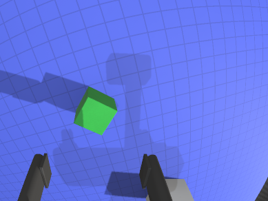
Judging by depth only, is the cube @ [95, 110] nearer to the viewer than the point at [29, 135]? Yes
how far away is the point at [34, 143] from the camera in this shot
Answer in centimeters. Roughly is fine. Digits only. 19
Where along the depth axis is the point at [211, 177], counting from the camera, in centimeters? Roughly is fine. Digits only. 28
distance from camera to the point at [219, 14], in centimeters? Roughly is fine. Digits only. 17
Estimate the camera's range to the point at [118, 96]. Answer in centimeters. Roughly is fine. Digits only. 19
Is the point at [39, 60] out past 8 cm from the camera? Yes
